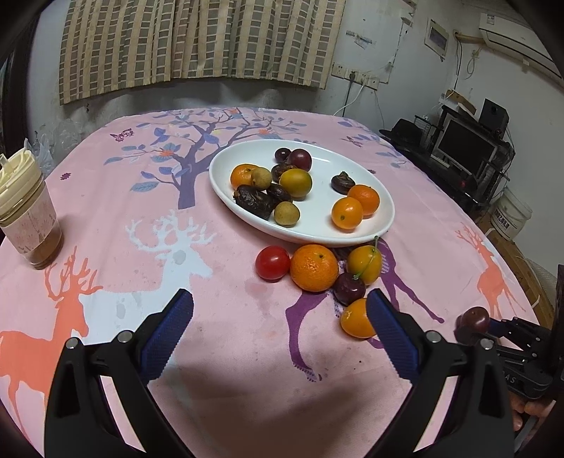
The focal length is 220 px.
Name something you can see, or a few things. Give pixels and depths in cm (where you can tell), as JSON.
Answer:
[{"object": "small orange", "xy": [356, 318], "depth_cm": 14.8}, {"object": "monitor", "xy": [465, 150]}, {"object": "brown drink", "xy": [26, 215]}, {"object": "curtain", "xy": [197, 38]}, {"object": "white bucket", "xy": [510, 215]}, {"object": "stem", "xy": [371, 257], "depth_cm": 18.3}]

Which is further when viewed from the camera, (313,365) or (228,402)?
(313,365)

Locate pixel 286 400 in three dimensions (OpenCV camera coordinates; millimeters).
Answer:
(5, 116, 116)

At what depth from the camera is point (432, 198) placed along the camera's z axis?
37.8 centimetres

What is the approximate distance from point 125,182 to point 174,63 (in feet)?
2.56

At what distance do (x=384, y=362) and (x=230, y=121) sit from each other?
58.9cm

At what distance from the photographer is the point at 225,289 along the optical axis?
0.580 feet

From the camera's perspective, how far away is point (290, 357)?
0.467 feet

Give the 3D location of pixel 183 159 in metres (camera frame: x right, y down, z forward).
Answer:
(-0.162, -0.124, 0.328)

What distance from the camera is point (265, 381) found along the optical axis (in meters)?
0.13

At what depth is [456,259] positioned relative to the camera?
0.25 meters

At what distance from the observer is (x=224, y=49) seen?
67.0 centimetres

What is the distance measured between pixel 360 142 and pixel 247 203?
49.7cm

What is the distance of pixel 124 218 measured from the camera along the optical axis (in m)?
0.21

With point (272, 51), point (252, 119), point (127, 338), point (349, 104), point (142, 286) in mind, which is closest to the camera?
point (127, 338)

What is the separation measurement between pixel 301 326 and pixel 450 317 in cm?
18.3

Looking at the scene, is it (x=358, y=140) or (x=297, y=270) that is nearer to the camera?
(x=297, y=270)

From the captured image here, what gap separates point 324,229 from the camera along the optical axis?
0.25m
